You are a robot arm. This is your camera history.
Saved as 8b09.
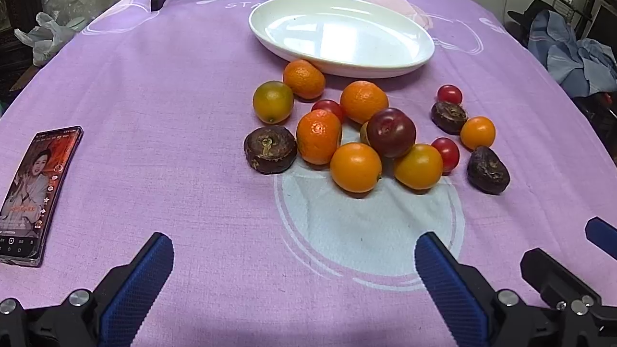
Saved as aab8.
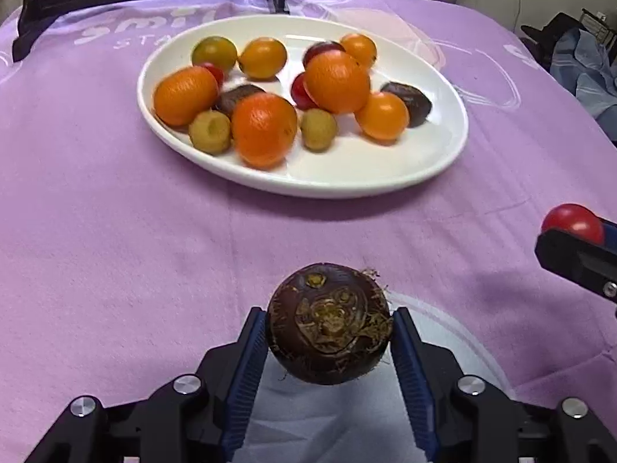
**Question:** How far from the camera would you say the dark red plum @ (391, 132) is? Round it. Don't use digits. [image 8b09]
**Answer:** twenty-one centimetres

